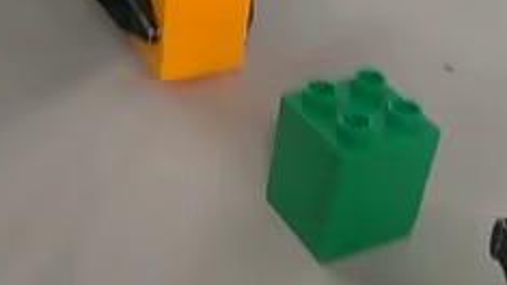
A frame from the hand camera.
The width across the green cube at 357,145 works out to 4.3 cm.
